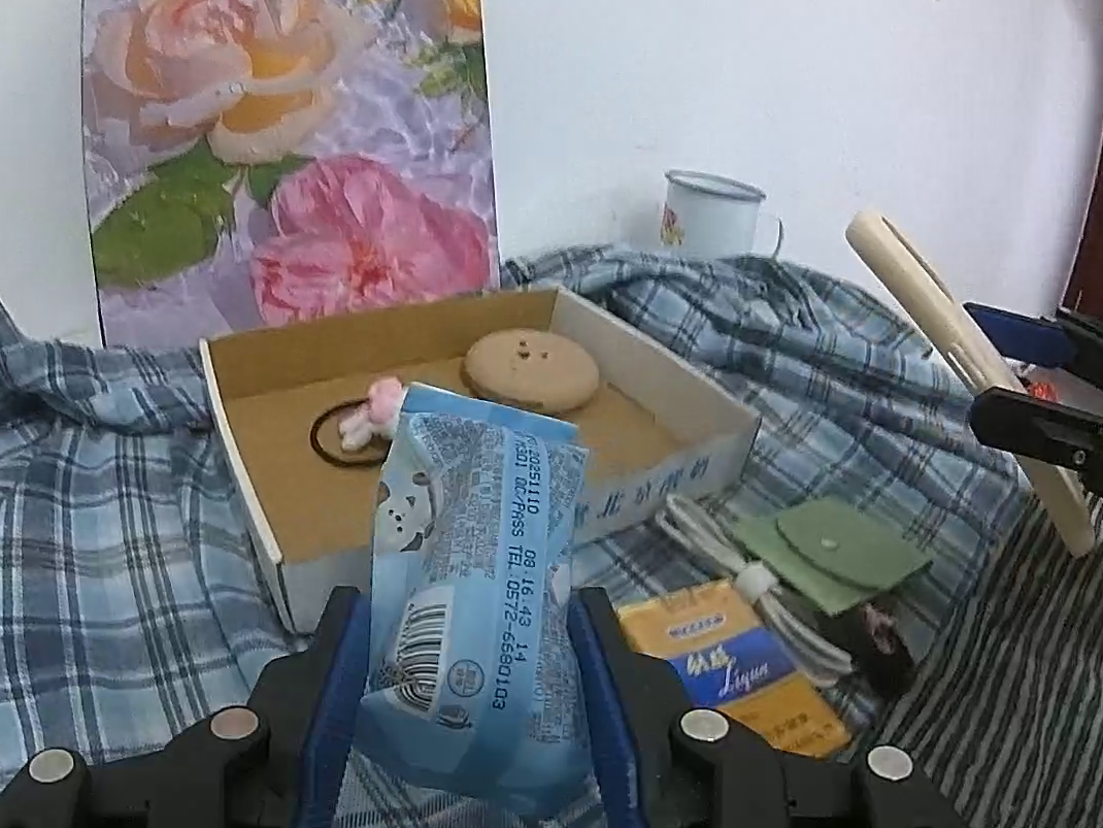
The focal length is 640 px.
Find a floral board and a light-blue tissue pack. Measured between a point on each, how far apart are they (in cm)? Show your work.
Floral board: pixel (289, 137), depth ≈ 38.5 cm
Light-blue tissue pack: pixel (471, 705), depth ≈ 9.1 cm
Gap across the image ≈ 27.6 cm
Depth gap = 38.5 − 9.1 = 29.4 cm
Distance = √(gap across the image² + depth gap²) = √(27.6² + 29.4²) = 40.3 cm
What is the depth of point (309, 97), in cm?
38.2
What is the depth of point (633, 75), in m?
0.567
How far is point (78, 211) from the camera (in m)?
0.400
